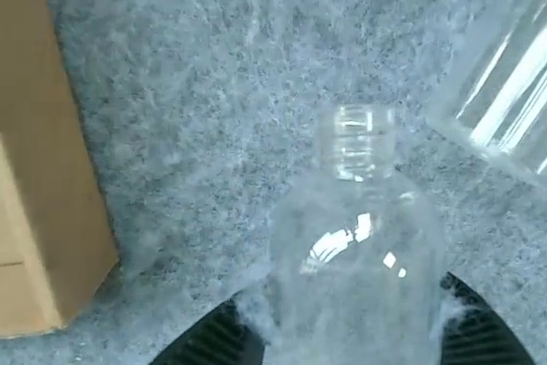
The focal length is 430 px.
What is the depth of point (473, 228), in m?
0.155
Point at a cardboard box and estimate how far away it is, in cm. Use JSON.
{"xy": [58, 253], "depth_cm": 12.4}
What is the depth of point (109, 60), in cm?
13.7
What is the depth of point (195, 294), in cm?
17.3
